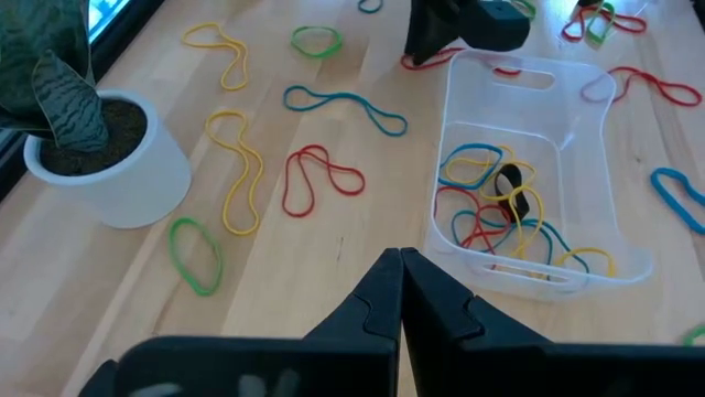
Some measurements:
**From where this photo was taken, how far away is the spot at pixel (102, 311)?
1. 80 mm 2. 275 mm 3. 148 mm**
2. 275 mm

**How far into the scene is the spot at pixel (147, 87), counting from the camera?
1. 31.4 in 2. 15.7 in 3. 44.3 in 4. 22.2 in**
2. 15.7 in

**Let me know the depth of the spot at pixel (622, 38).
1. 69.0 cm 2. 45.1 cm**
2. 45.1 cm

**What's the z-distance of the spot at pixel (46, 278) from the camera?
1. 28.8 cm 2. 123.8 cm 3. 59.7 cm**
1. 28.8 cm

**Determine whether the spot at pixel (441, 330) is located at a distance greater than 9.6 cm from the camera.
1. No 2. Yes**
1. No

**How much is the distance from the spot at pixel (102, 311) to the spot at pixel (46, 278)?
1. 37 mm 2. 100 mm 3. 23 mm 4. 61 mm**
4. 61 mm

